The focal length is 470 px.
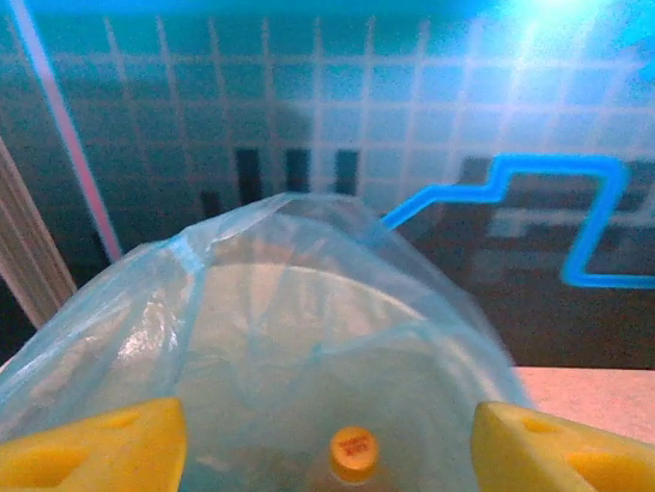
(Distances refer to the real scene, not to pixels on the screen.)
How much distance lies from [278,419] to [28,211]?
0.312 meters

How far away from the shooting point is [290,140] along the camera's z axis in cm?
39.1

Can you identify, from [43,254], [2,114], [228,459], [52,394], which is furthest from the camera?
[43,254]

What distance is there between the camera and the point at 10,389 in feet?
0.642

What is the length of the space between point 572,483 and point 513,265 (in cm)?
44.4

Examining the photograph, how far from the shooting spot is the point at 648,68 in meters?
0.347

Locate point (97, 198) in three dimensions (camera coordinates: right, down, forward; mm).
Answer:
(-215, -45, 431)

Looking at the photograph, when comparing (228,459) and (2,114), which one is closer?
(228,459)

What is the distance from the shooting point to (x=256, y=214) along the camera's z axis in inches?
10.67

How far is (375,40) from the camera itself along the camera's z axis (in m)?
0.338

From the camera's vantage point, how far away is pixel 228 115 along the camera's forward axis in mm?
377

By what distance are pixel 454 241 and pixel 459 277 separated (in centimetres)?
5.0

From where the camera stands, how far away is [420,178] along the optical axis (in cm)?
41.3

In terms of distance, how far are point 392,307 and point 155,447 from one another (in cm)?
19.2

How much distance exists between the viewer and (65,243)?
1.534ft

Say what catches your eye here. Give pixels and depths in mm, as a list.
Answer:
- orange cap (352, 477): 268 mm
- liner (298, 225): 275 mm

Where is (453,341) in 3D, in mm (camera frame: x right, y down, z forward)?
(64, 49, 236)

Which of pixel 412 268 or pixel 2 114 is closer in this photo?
pixel 2 114
